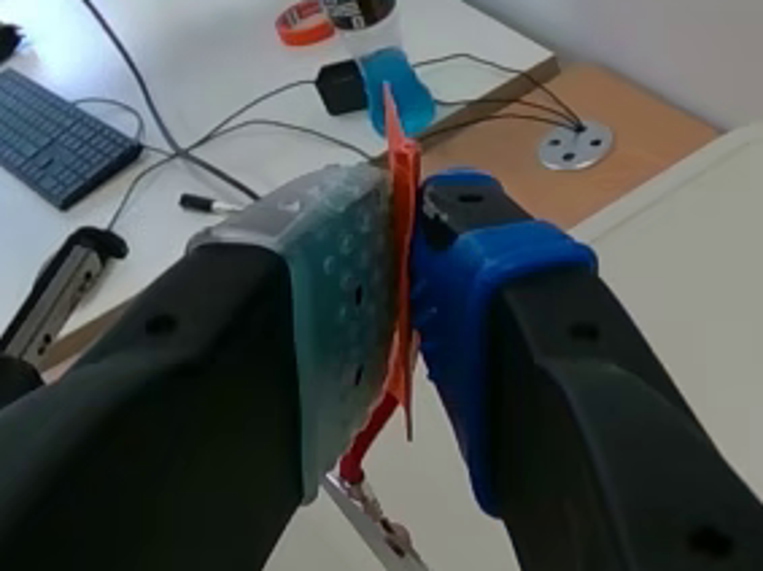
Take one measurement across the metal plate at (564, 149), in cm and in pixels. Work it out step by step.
Physical size ≈ 7.5 cm
Opposite edges: (537, 155), (614, 139)
Size in pixels = √((614 − 537)² + (155 − 139)²) = 79 px
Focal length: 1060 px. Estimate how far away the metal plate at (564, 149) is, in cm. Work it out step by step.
Distance = focal length × physical size / size in pixels = 1060 × 7.5 / 79 = 100.6 cm
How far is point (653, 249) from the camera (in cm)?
55.8
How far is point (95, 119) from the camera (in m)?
1.266
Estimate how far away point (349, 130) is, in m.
1.128
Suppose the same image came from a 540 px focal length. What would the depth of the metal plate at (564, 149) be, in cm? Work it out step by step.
Distance = focal length × physical size / size in pixels = 540 × 7.5 / 79 = 51.3 cm
